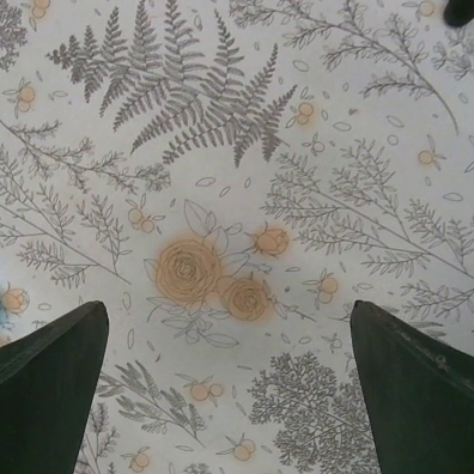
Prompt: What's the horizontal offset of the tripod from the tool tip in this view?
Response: 13.2 cm right

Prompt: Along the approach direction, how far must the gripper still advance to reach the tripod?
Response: 19.5 cm

